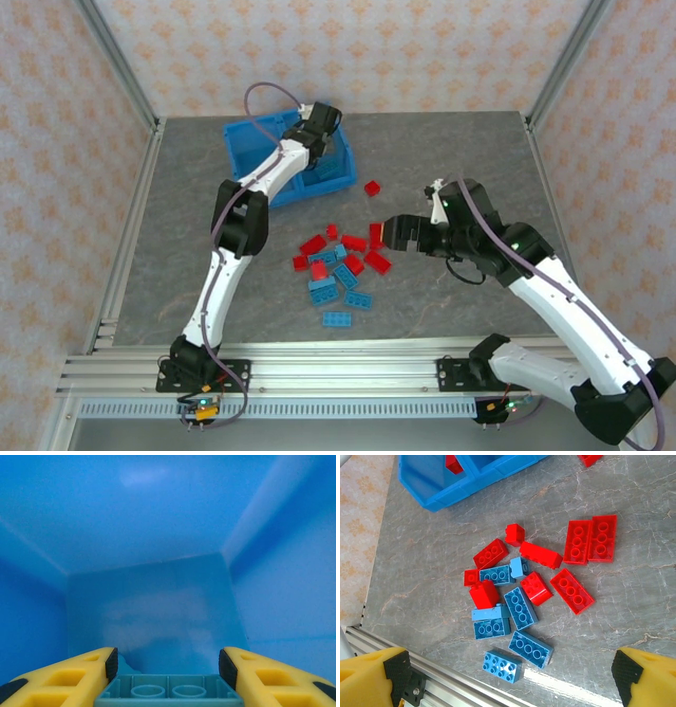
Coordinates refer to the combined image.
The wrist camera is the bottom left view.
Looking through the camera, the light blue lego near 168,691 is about 8.2 cm away.
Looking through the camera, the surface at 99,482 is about 8.8 cm away.
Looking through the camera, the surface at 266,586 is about 12.1 cm away.
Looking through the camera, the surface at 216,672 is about 13.9 cm away.
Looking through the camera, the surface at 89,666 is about 7.1 cm away.
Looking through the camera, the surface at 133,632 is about 14.6 cm away.
